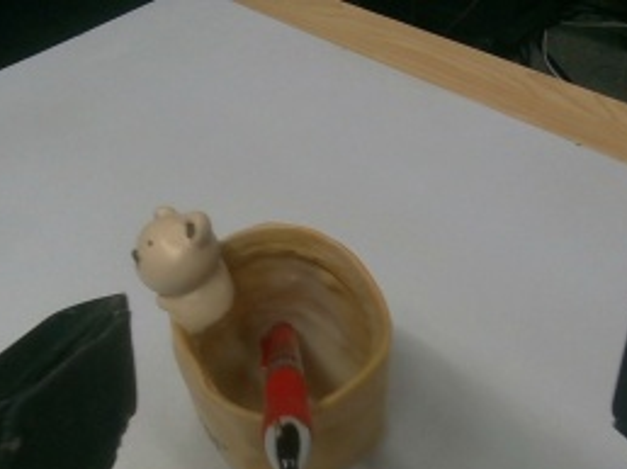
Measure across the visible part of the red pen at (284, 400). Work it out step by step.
Actual span ≈ 1.0 cm
Edges: (267, 401), (308, 400)
Span in pixels = sqrt((308 - 267)^2 + (401 - 400)^2) = 41 px
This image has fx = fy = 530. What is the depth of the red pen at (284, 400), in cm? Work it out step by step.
Depth = focal length * actual span / span in pixels = 530 * 1.0 / 41 = 12.9 cm
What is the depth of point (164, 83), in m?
0.406
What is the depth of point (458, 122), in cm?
35.7
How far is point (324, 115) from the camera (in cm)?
36.9
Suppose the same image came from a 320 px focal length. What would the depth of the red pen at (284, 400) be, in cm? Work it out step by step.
Depth = focal length * actual span / span in pixels = 320 * 1.0 / 41 = 7.8 cm
